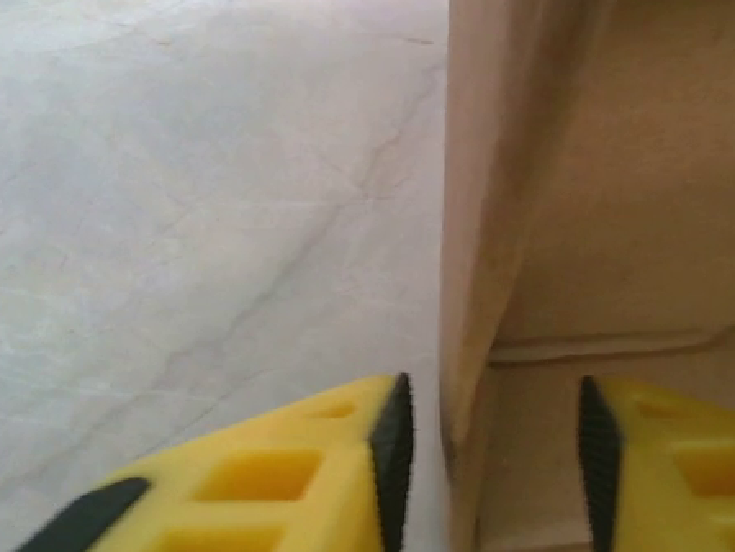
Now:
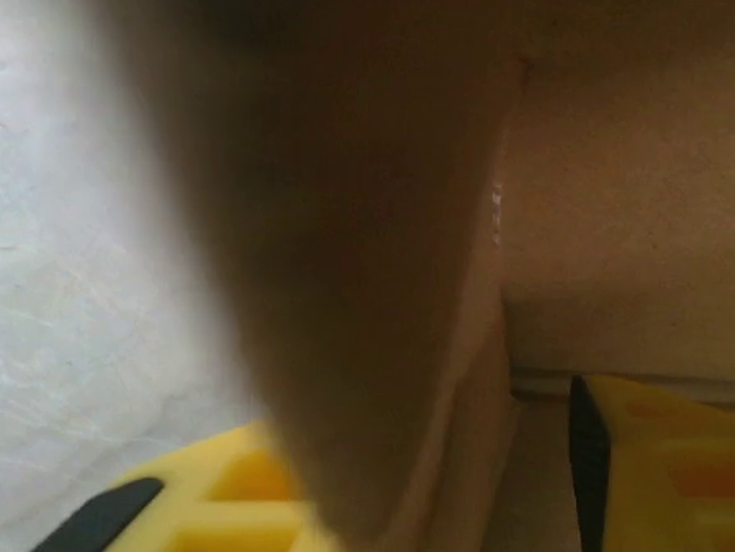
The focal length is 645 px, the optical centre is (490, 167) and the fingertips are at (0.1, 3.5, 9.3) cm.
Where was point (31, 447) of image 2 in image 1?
[43, 407]
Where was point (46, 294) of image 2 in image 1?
[40, 271]
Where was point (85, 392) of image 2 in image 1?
[90, 355]
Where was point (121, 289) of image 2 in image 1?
[115, 263]
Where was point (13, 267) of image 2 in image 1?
[4, 250]
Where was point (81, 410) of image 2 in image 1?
[87, 371]
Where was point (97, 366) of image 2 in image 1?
[99, 331]
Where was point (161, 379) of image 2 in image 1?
[164, 338]
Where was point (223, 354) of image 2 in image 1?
[227, 313]
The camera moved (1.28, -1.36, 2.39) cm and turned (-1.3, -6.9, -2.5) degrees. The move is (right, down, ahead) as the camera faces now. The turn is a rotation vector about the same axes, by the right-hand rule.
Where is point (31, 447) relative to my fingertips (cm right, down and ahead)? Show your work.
Same point in image 1: (43, 407)
Lens distortion: small
Corrected for the turn = (43, 407) rotated by (1.3, 6.9, 2.5) degrees = (144, 358)
Parallax in x = 144 - 31 = 113 px
Pixels from centre = 144 - 490 = -346 px
Depth = (focal length * move right - pixels from centre * move ahead) / parallax = (645 * 1.28 - (-346) * 2.39) / 113 = (825.6 - (-826.94)) / 113 = 1652.54 / 113 = 14.6 cm
Right of the camera = (x - centre x) * depth / focal length = (31 - 490) * 14.6 / 645 = -10.4 cm
Down from the camera = (y - centre y) * depth / focal length = (447 - 167) * 14.6 / 645 = 6.3 cm
From the fingertips = (right, down, depth) - fingertips = (-10.4, 6.3, 14.6) - (0.1, 3.5, 9.3) = (-10.5, 2.8, 5.3) cm
Is that point where the fingertips would close? no
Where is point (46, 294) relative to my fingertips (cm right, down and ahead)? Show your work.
Same point in image 1: (40, 271)
Lens distortion: small
Corrected for the turn = (40, 271) rotated by (1.3, 6.9, 2.5) degrees = (145, 233)
Parallax in x = 145 - 46 = 99 px
Pixels from centre = 145 - 490 = -345 px
Depth = (focal length * move right - pixels from centre * move ahead) / parallax = (645 * 1.28 - (-345) * 2.39) / 99 = (825.6 - (-824.55)) / 99 = 1650.15 / 99 = 16.7 cm
Right of the camera = (x - centre x) * depth / focal length = (46 - 490) * 16.7 / 645 = -11.5 cm
Down from the camera = (y - centre y) * depth / focal length = (294 - 167) * 16.7 / 645 = 3.3 cm
From the fingertips = (right, down, depth) - fingertips = (-11.5, 3.3, 16.7) - (0.1, 3.5, 9.3) = (-11.6, -0.2, 7.4) cm
Is that point where the fingertips would close? no
